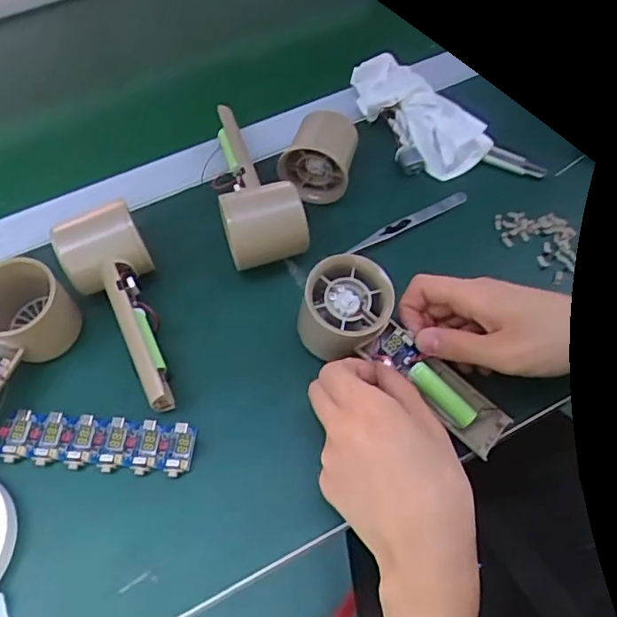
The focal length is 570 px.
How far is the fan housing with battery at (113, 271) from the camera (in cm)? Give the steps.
Opposite edges: (82, 214), (174, 409)
True span ≈ 15.3 cm
Span in the image = √((174 − 82)² + (409 − 214)²) = 216 px
Depth = focal length × true span / span in the image = 570 × 15.3 / 216 = 40.4 cm
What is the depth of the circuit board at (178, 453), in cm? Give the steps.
Opposite edges: (181, 421), (171, 477)
True span ≈ 3.6 cm
Span in the image = √((181 − 171)² + (477 − 421)²) = 57 px
Depth = focal length × true span / span in the image = 570 × 3.6 / 57 = 36.0 cm
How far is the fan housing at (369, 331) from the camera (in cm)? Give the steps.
Opposite edges: (303, 292), (512, 421)
True span ≈ 16.1 cm
Span in the image = √((512 − 303)² + (421 − 292)²) = 246 px
Depth = focal length × true span / span in the image = 570 × 16.1 / 246 = 37.3 cm
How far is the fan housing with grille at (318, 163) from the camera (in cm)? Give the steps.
Opposite edges: (318, 110), (318, 205)
True span ≈ 7.8 cm
Span in the image = 205 − 110 = 95 px
Depth = focal length × true span / span in the image = 570 × 7.8 / 95 = 46.8 cm
